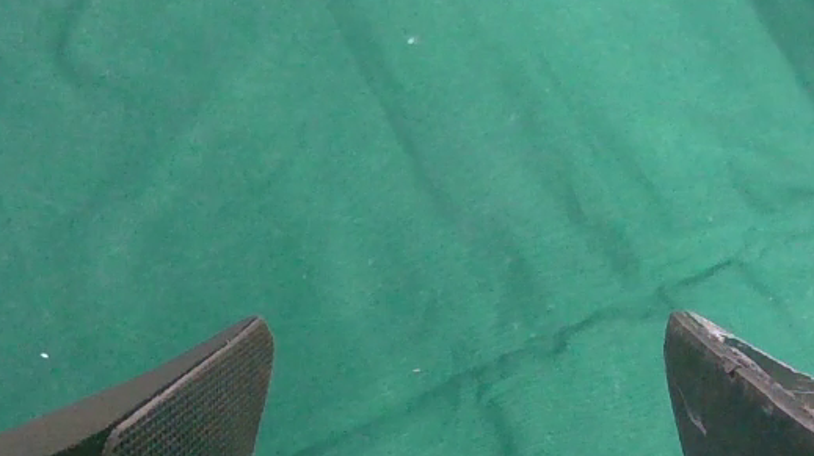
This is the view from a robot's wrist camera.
[request] Is the closest approach of the TCP's axis to the dark green cloth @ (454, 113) within 40 millimeters? Write 1 for yes and 0 for no.
[reply] 0
[request] Please report the distance between the lens and the dark green cloth. Use millimeters. A rough figure will do.
[reply] 322 millimeters
